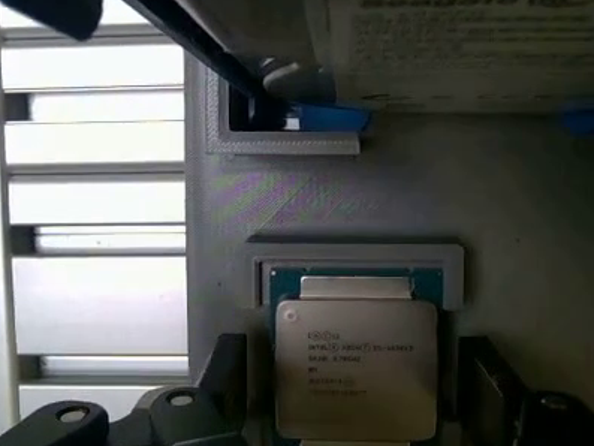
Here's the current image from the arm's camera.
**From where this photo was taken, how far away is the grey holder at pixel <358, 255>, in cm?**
15.3 cm

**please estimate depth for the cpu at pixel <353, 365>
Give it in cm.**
15.3 cm

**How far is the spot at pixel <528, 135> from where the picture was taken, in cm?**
15.7 cm

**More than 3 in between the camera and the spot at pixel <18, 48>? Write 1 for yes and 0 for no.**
1

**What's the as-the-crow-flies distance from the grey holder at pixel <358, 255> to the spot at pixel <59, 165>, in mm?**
92 mm

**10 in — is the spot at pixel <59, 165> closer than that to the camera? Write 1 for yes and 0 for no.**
1

